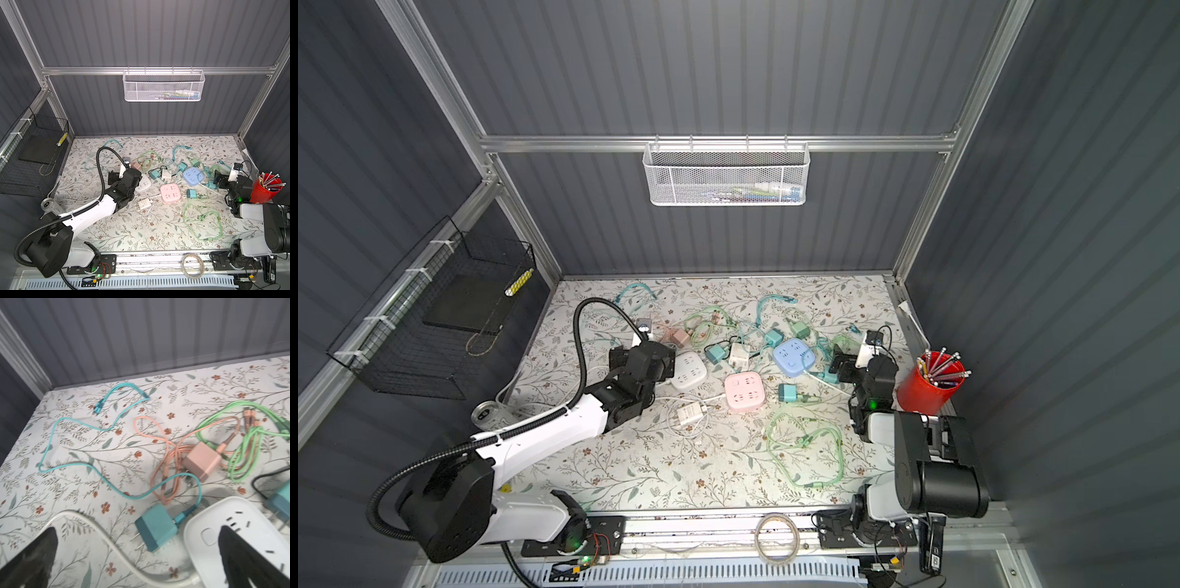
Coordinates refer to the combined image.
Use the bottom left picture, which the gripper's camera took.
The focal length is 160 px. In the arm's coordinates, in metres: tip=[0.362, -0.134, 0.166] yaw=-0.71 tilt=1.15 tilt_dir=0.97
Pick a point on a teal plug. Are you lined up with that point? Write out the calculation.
Teal plug: pixel (156, 529)
Where the gripper would land if lowered vertically: (162, 561)
Error right in the picture: about -0.002 m
Error up in the picture: about 0.030 m
Picture right, in the arm's axes = (cos(yaw), sin(yaw)) = (cos(-0.71), sin(-0.71)) = (0.758, -0.652)
Picture up, in the arm's axes = (-sin(yaw), cos(yaw)) = (0.652, 0.758)
Move = error right * picture right + error up * picture up = -0.002 * (0.758, -0.652) + 0.030 * (0.652, 0.758) = (0.018, 0.024) m
New position = tip + move = (0.362, -0.134) + (0.018, 0.024) = (0.380, -0.110) m
Length of the move = sqrt(0.018^2 + 0.024^2) = 0.030 m
Lined up (within 0.02 m)? 0.030 >= 0.02, so no
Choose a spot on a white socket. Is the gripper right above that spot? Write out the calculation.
White socket: pixel (206, 523)
Where the gripper would land if lowered vertically: (162, 561)
Error right in the picture: about 0.060 m
Error up in the picture: about 0.032 m
Picture right, in the arm's axes = (cos(yaw), sin(yaw)) = (cos(-0.71), sin(-0.71)) = (0.758, -0.652)
Picture up, in the arm's axes = (-sin(yaw), cos(yaw)) = (0.652, 0.758)
Move = error right * picture right + error up * picture up = 0.060 * (0.758, -0.652) + 0.032 * (0.652, 0.758) = (0.066, -0.015) m
New position = tip + move = (0.362, -0.134) + (0.066, -0.015) = (0.428, -0.149) m
Length of the move = sqrt(0.066^2 + (-0.015)^2) = 0.068 m
Lined up (within 0.02 m)? 0.068 >= 0.02, so no
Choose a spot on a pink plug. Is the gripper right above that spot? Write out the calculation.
Pink plug: pixel (201, 461)
Where the gripper would land if lowered vertically: (162, 561)
Error right in the picture: about 0.073 m
Error up in the picture: about 0.111 m
Picture right, in the arm's axes = (cos(yaw), sin(yaw)) = (cos(-0.71), sin(-0.71)) = (0.758, -0.652)
Picture up, in the arm's axes = (-sin(yaw), cos(yaw)) = (0.652, 0.758)
Move = error right * picture right + error up * picture up = 0.073 * (0.758, -0.652) + 0.111 * (0.652, 0.758) = (0.128, 0.037) m
New position = tip + move = (0.362, -0.134) + (0.128, 0.037) = (0.490, -0.097) m
Length of the move = sqrt(0.128^2 + 0.037^2) = 0.133 m
Lined up (within 0.02 m)? 0.133 >= 0.02, so no
